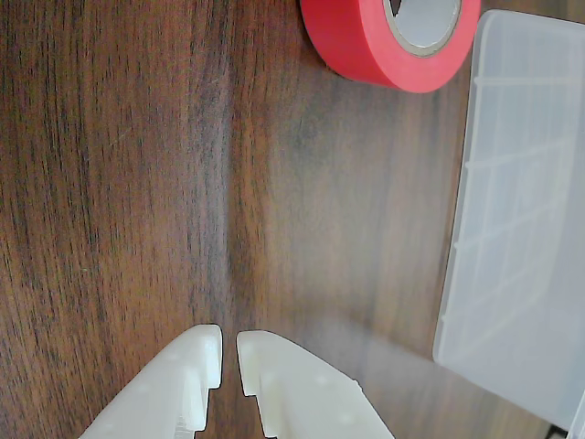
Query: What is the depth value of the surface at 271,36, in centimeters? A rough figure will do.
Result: 12 centimeters.
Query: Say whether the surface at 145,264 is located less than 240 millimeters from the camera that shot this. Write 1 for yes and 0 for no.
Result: 1
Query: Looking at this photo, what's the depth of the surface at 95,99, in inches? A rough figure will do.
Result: 4 inches.
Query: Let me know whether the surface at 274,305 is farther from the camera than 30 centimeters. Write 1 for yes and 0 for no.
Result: 0
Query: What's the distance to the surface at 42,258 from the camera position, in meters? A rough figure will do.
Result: 0.10 meters.
